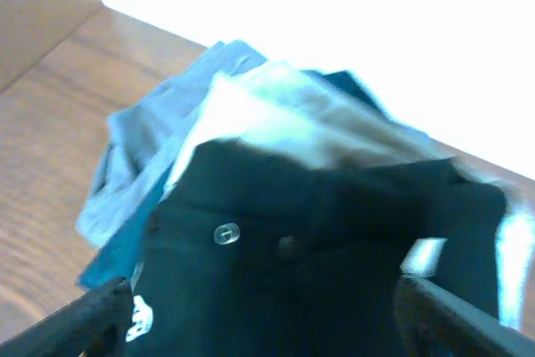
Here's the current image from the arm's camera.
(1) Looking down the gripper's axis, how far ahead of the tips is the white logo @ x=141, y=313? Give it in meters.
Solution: 0.064 m
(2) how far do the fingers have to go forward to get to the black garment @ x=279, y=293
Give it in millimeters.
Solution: 73 mm
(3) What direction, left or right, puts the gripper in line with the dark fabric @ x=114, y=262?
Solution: left
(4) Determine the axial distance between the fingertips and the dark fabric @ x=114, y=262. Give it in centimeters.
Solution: 13.5 cm
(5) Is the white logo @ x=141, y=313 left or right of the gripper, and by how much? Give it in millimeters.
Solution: 72 mm left
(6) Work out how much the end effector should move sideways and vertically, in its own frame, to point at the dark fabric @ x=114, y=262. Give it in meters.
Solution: 0.123 m left; 0.106 m down
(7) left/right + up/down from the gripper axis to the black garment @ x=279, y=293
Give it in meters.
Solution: 0.009 m right; 0.075 m down
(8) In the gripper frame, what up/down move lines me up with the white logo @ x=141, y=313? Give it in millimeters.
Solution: 82 mm down
